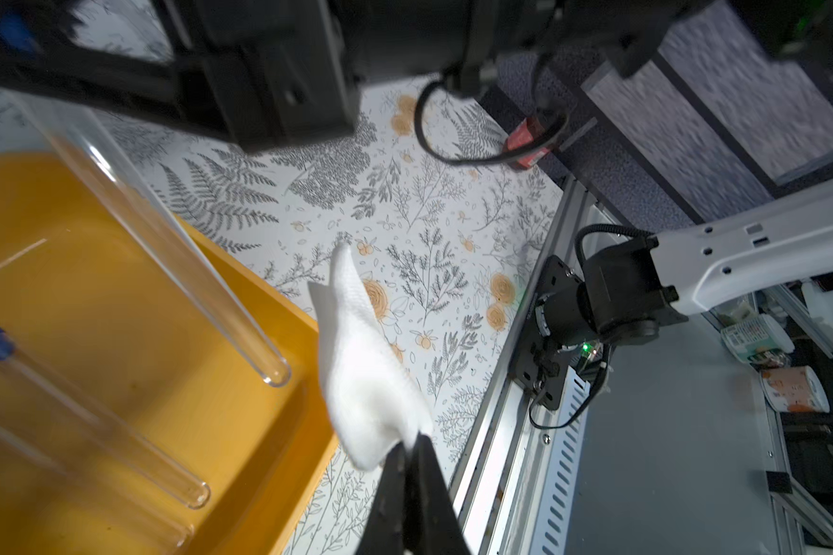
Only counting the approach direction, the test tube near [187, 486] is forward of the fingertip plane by 6 cm.
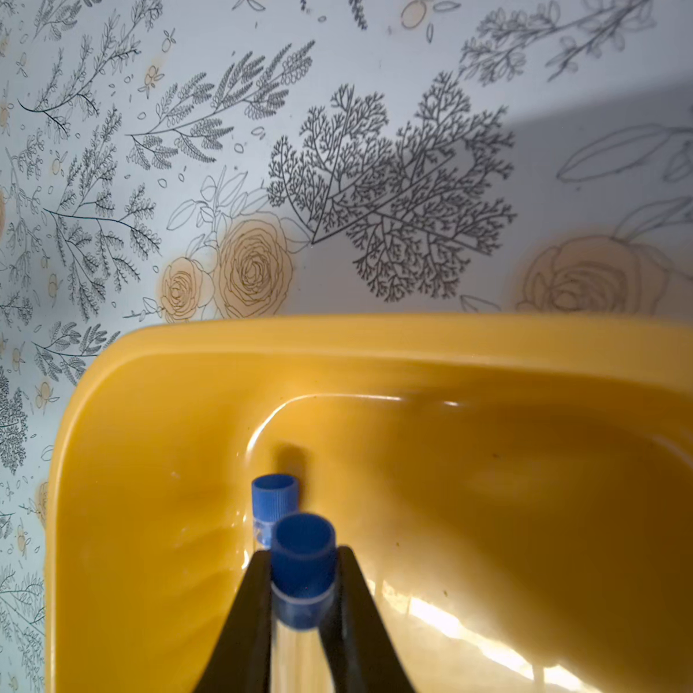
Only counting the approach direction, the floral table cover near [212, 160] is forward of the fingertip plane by 11 cm.
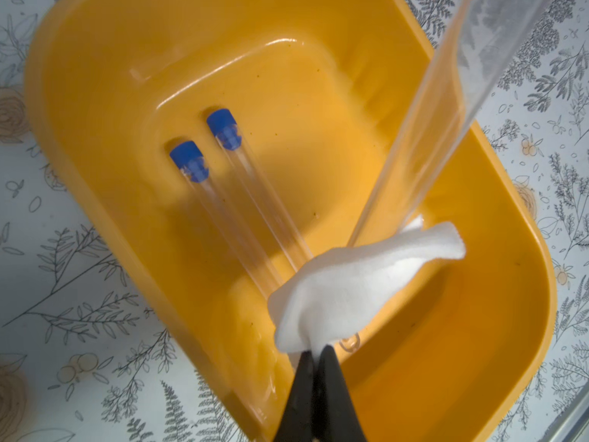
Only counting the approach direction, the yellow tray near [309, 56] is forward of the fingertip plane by 14 cm.
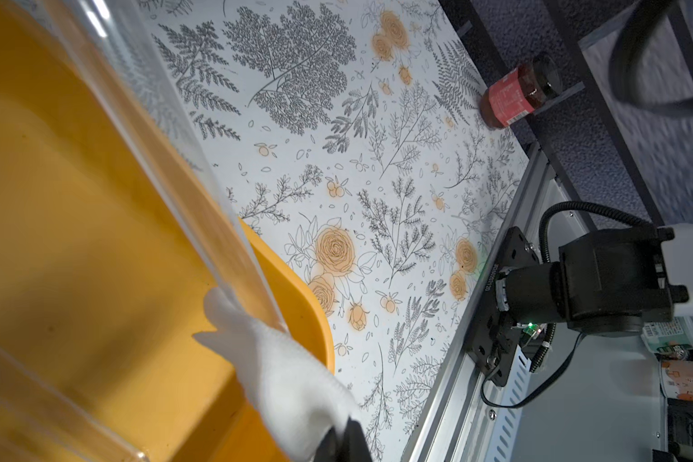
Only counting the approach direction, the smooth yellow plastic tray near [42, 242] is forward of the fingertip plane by 8 cm.
